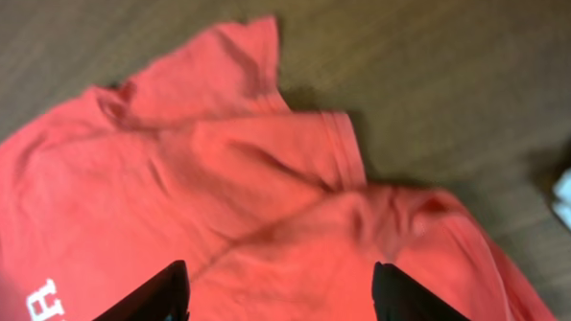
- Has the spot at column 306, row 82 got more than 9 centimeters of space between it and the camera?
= yes
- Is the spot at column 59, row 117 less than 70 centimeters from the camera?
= yes
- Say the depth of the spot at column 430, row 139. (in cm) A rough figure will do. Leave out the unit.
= 18
